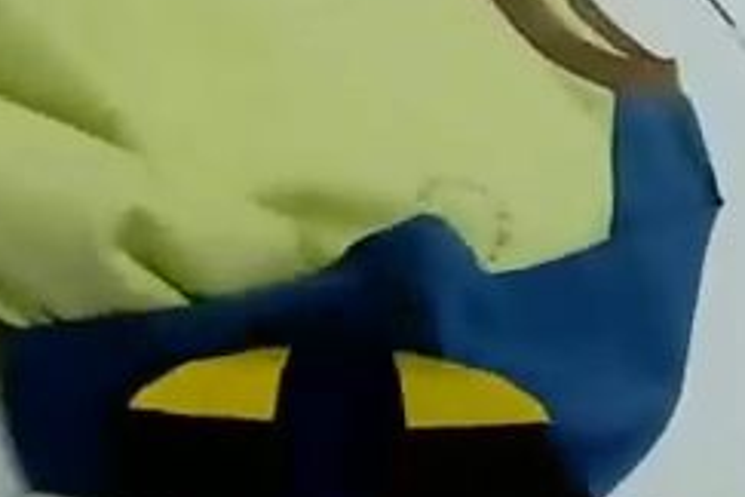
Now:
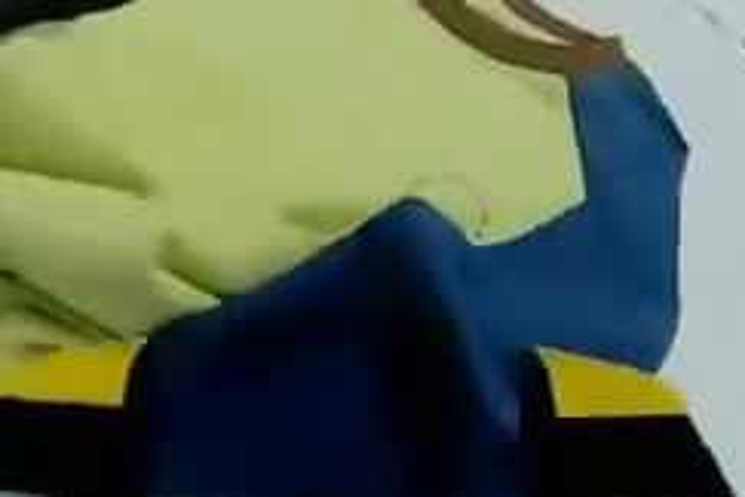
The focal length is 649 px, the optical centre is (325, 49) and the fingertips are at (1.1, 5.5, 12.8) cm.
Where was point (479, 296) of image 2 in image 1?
[481, 337]
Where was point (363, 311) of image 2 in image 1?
[349, 336]
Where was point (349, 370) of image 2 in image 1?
[324, 406]
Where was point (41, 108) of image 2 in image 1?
[12, 12]
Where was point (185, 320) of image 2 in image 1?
[141, 315]
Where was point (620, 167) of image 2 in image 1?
[652, 211]
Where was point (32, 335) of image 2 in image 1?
out of view
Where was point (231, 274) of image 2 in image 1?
[205, 271]
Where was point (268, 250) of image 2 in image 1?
[253, 241]
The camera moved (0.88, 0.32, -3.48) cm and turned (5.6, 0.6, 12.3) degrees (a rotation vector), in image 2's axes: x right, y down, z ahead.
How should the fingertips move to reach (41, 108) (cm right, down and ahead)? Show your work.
Match in image 1: (12, 12)
Lens distortion: too large to triangulate
Depth ≈ 15.3 cm
Right of the camera ≈ -7.2 cm
Down from the camera ≈ 1.5 cm
Offset = (right, down, depth) - fingertips = (-7.2, 1.5, 15.3) - (1.1, 5.5, 12.8) = (-8.3, -4.0, 2.5) cm
Between the fingers? no
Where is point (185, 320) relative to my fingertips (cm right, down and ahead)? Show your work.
Match in image 1: (141, 315)
Lens distortion: noticeable, but triangulation still works here
Without the rotation = (141, 315) rotated by (-5.6, -0.6, -12.3) degrees = (196, 429)
Parallax in y = 429 - 320 = 109 px
Pixels from centre = 429 - 49 = 380 px
Depth = (focal length × move down - pixels from centre × move ahead) / parallax = (649 × 0.32 - 380 × (-3.48)) / 109 = (207.68 - (-1322.4)) / 109 = 1530.08 / 109 = 14.0 cm
Right of the camera ≈ -3.3 cm
Down from the camera ≈ 6.3 cm
Offset = (right, down, depth) - fingertips = (-3.3, 6.3, 14.0) - (1.1, 5.5, 12.8) = (-4.4, 0.8, 1.2) cm
Between the fingers? maybe
